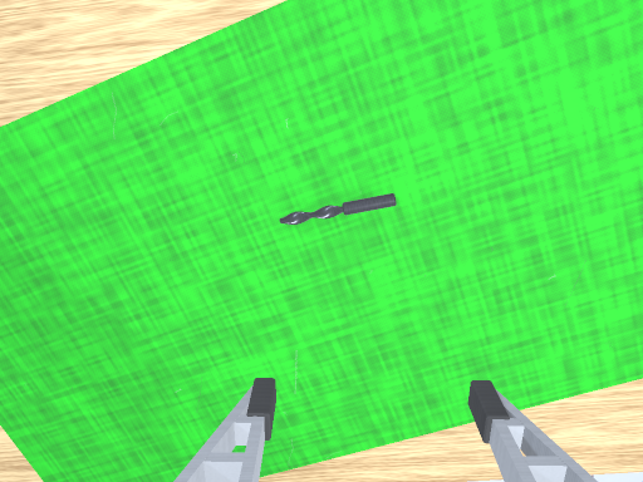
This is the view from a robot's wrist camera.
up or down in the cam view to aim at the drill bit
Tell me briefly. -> Should be up.
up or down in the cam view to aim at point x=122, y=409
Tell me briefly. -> Should be down.
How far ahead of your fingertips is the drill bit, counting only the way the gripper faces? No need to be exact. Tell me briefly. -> Around 0.17 m to go.
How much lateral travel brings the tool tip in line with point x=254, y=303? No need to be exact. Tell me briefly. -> Should be 0.07 m left.
